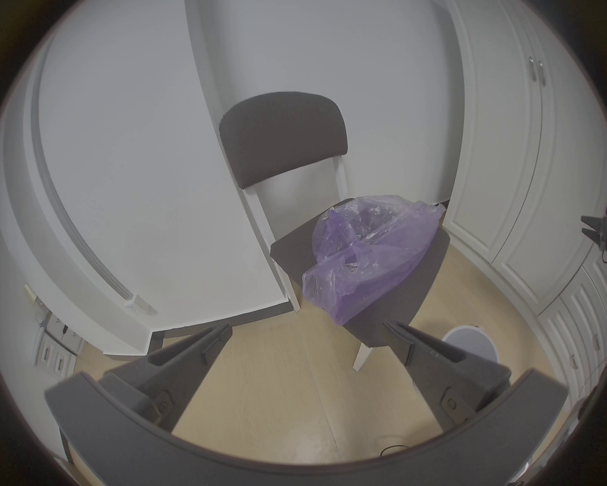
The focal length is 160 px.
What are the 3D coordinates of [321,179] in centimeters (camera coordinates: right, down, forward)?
(8.5, -29.7, 72.2)

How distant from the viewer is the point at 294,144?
378mm

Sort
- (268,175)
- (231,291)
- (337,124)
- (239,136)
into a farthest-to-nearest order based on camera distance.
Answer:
1. (231,291)
2. (337,124)
3. (268,175)
4. (239,136)

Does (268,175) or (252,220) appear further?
(252,220)

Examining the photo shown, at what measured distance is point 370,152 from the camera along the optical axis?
2.283ft

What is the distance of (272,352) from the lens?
614mm

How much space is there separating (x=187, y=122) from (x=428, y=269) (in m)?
0.62

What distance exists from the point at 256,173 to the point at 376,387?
776 millimetres

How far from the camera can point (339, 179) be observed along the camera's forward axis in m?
0.57

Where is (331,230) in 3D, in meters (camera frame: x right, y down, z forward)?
(0.067, -0.030, 0.375)

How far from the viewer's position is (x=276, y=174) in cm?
39.2

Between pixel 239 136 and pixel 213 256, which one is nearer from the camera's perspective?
pixel 239 136

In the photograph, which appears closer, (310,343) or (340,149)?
(340,149)

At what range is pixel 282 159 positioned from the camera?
377 millimetres

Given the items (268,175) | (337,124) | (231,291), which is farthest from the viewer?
(231,291)

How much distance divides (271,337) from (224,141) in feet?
2.42

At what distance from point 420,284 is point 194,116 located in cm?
59.4

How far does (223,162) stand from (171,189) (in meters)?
0.16

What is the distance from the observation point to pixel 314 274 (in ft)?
0.89

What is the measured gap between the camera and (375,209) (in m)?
0.38

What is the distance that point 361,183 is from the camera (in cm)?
78.5

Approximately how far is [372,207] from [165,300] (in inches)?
32.33

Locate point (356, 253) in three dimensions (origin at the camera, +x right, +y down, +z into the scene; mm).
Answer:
(88, 17, 262)
